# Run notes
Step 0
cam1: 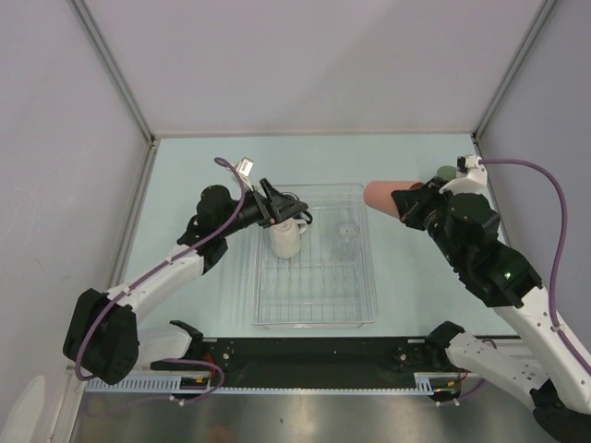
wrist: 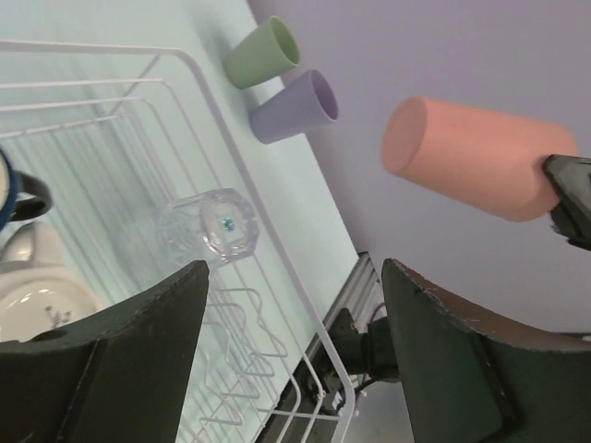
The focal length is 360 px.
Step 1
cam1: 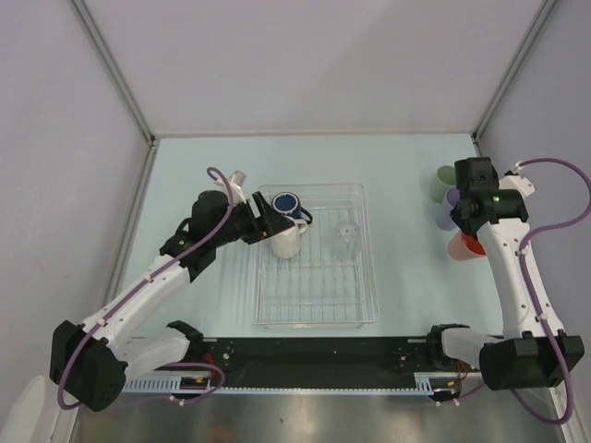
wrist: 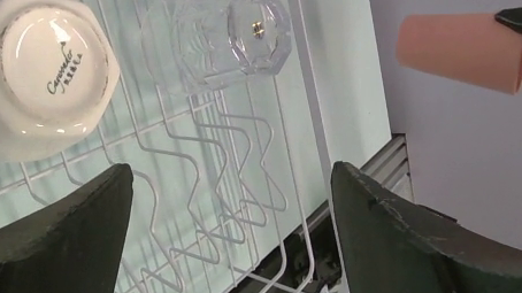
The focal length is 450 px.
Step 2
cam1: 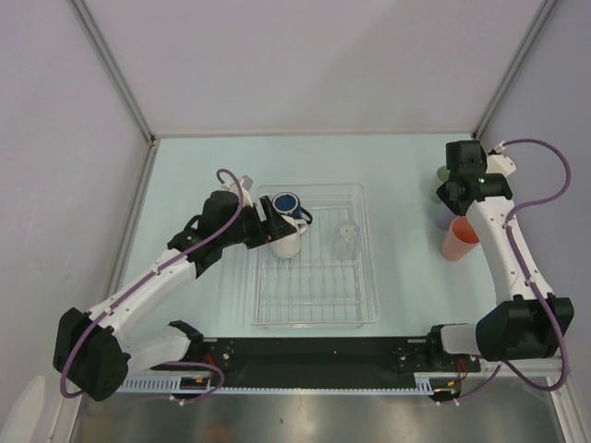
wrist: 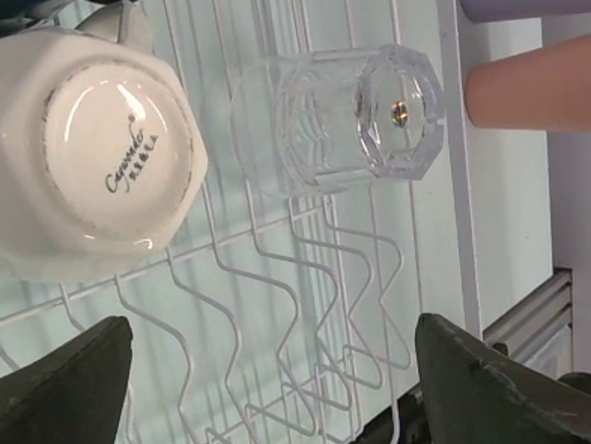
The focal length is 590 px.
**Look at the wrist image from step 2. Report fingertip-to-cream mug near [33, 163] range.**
~0.071 metres

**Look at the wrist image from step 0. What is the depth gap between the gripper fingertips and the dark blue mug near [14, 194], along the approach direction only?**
~0.051 metres

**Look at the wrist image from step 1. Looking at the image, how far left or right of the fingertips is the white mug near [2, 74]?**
0.083 metres to the left

